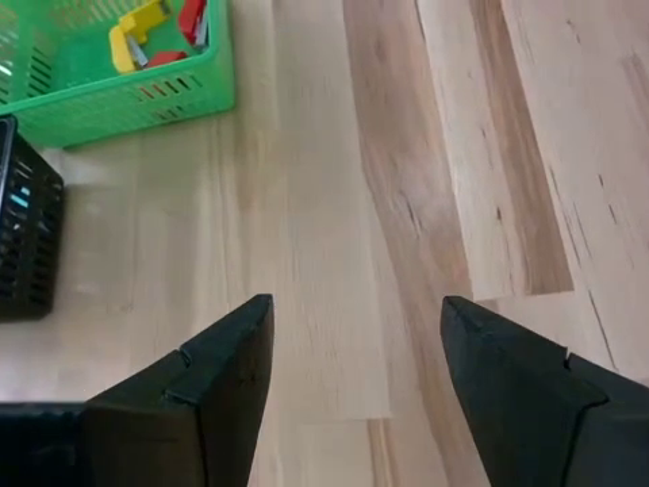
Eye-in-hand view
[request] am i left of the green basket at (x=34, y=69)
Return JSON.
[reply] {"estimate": false}
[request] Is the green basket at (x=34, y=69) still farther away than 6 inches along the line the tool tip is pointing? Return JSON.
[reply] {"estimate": true}
